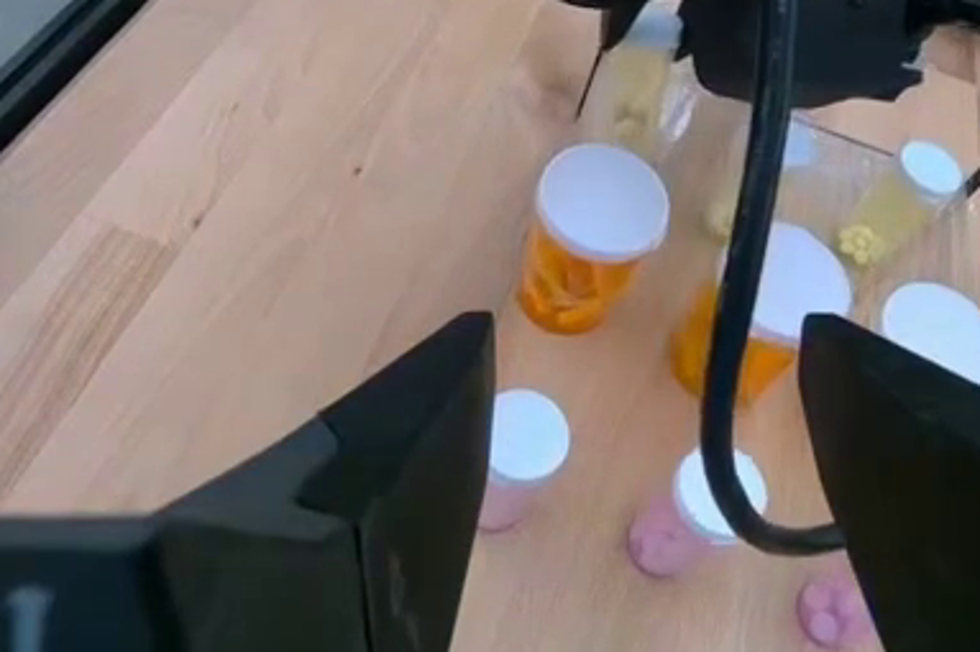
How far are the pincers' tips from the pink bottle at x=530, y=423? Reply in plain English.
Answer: Distance is 0.132 metres.
